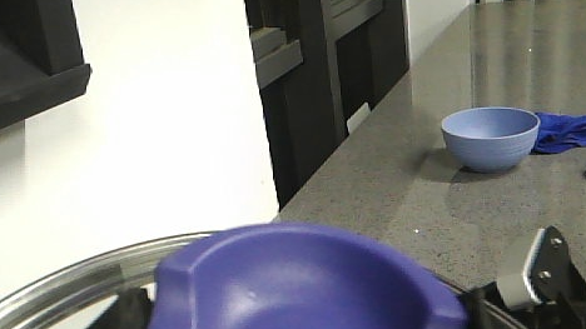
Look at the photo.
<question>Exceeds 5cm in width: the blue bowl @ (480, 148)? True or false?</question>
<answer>True.</answer>
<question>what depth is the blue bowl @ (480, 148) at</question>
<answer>About 89cm.</answer>
